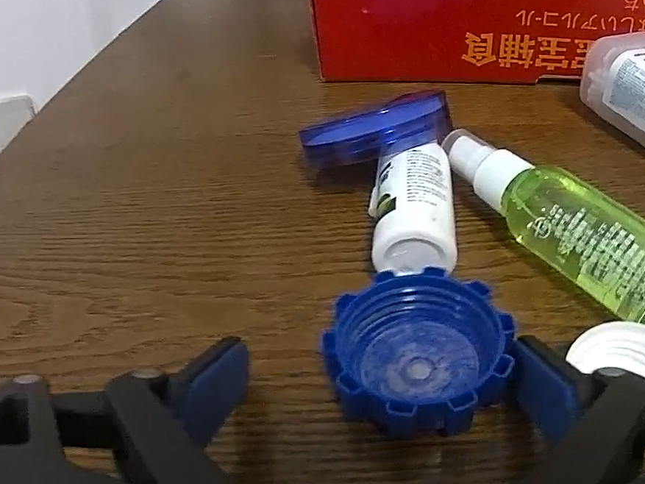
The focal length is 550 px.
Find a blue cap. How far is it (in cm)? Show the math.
Pixel: (412, 348)
Endpoints: (324, 357), (510, 347)
Size in the image = sqrt((510 - 324)^2 + (357 - 347)^2) = 186 px
True size: about 4.9 cm
Depth = focal length * true size / size in the image = 550 * 4.9 / 186 = 14.5 cm
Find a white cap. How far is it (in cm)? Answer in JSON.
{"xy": [638, 348], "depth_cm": 14.3}
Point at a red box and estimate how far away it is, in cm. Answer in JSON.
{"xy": [409, 2], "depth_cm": 29.1}
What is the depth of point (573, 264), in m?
0.173
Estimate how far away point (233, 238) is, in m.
0.219
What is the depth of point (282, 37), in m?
0.410
